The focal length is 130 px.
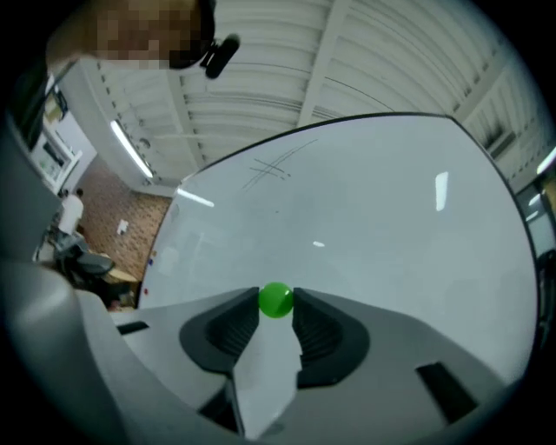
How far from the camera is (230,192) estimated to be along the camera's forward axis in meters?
0.34

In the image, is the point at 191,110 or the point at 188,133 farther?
the point at 188,133

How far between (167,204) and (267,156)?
129.49 inches

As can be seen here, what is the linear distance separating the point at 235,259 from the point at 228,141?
2046 mm

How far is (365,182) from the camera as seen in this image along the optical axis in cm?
19.1

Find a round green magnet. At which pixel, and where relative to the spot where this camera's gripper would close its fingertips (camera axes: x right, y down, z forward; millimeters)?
(276,299), offset (6, 9, -12)

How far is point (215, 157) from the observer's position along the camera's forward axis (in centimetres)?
202.4

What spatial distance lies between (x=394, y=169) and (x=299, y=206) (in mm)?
186

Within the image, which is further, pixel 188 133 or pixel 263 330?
pixel 188 133

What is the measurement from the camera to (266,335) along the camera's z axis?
0.15 metres

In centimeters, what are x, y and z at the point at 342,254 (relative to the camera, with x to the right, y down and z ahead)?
(8.6, 4.4, 16.2)

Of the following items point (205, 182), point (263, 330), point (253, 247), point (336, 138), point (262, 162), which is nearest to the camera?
point (263, 330)

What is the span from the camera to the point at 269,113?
1.29 meters

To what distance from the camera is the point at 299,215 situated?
0.714ft

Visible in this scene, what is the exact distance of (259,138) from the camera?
162.2 centimetres

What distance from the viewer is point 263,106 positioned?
1.22 metres

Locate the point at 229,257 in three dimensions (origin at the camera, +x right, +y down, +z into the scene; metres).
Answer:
(-0.093, 0.071, 0.242)

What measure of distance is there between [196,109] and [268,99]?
3.202 feet
